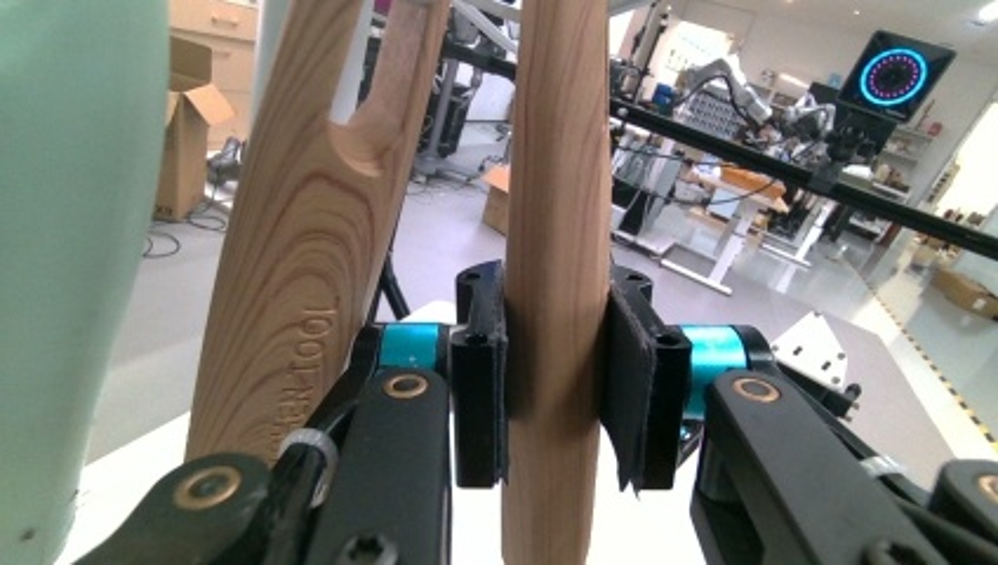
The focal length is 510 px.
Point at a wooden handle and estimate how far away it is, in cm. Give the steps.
Pixel: (573, 257)
Opposite edges: (506, 282), (608, 283)
Span in the image = √((608 − 506)² + (283 − 282)²) = 102 px
Physical span ≈ 1.8 cm
Distance = focal length × physical span / span in the image = 510 × 1.8 / 102 = 9.0 cm
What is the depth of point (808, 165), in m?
1.102
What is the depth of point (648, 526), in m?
0.555
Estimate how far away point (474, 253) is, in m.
2.713
